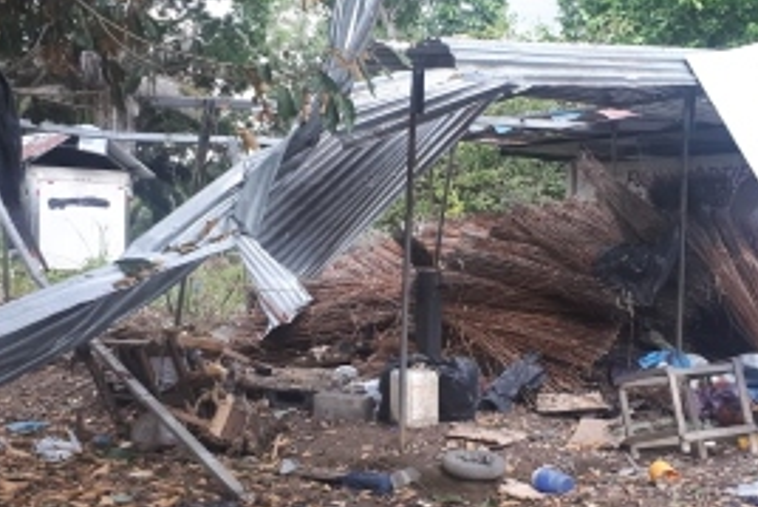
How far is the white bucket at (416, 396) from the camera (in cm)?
708.2
